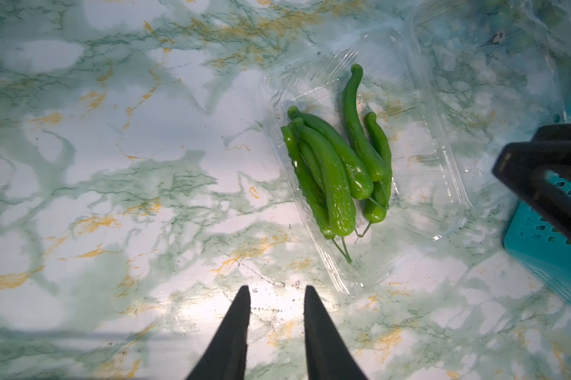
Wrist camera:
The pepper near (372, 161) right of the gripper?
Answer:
Yes
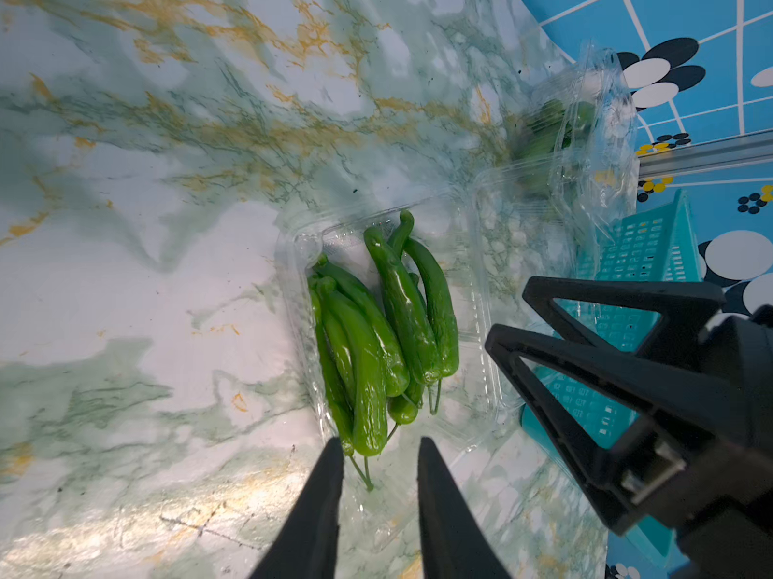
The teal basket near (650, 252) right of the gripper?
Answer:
Yes
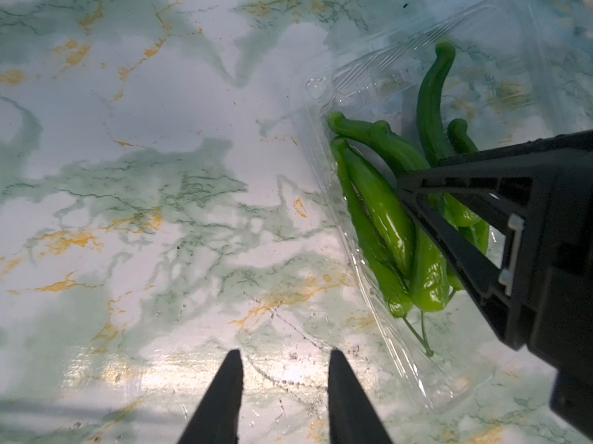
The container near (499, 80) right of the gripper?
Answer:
Yes
